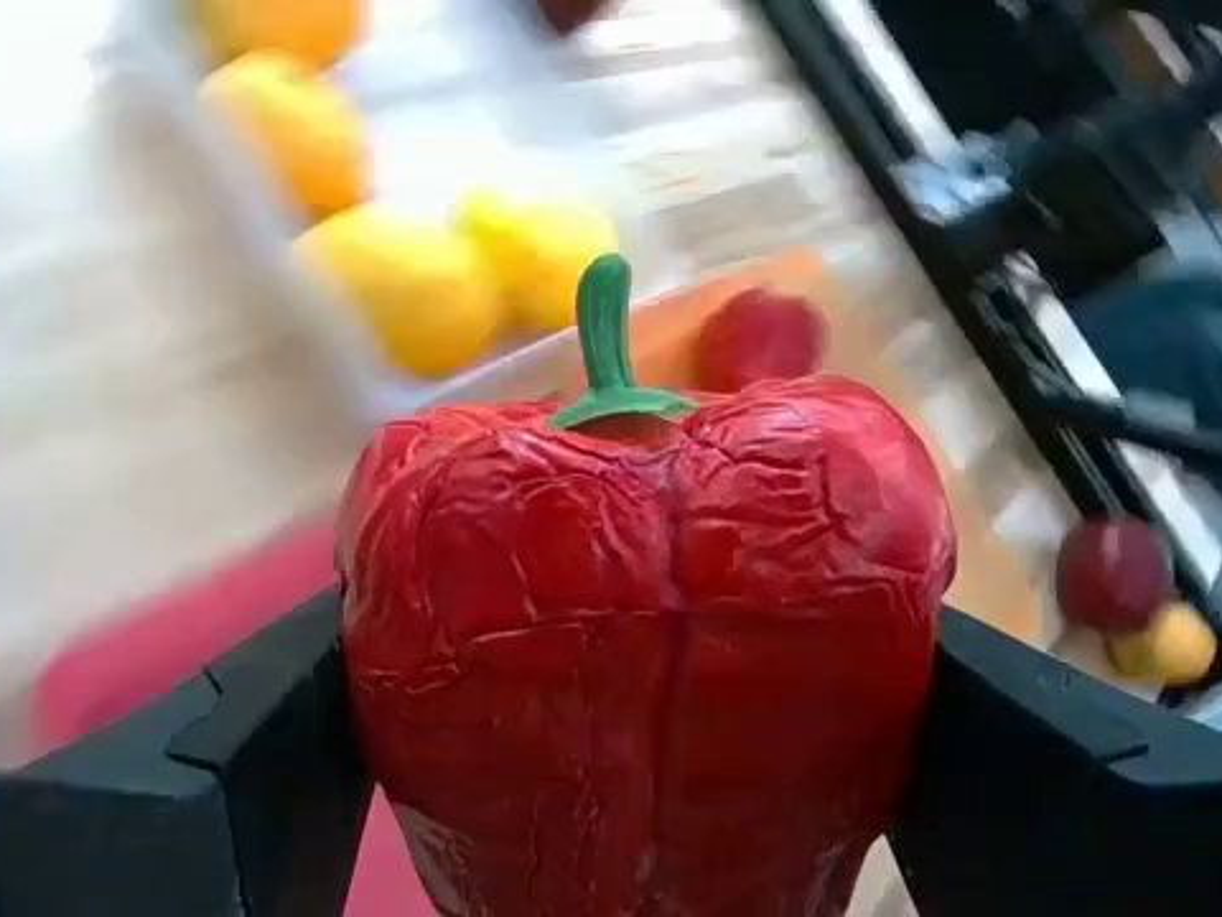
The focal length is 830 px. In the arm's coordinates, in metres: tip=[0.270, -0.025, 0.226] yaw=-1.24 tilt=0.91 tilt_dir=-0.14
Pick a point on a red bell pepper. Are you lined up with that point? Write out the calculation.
Red bell pepper: at (640, 648)
Where the gripper would land if it went straight down: (618, 609)
Gap right in the image ≈ -0.018 m, ignoring height (the point only appears right of the landing spot because of the viewpoint)
Gap up in the image ≈ -0.013 m
Image right, in the arm's axes = (cos(yaw), sin(yaw)) = (cos(-1.24), sin(-1.24)) = (0.325, -0.946)
Image up, in the arm's axes = (-sin(yaw), cos(yaw)) = (0.946, 0.325)
Move = gap right · image right + gap up · image up = -0.018 · (0.325, -0.946) + (-0.013) · (0.946, 0.325) = (-0.018, 0.013) m
New position = tip + move = (0.270, -0.025) + (-0.018, 0.013) = (0.252, -0.012) m
Distance to move = √((-0.018)² + 0.013²) = 0.022 m
Lined up (within 0.02 m)? 0.022 ≥ 0.02, so no
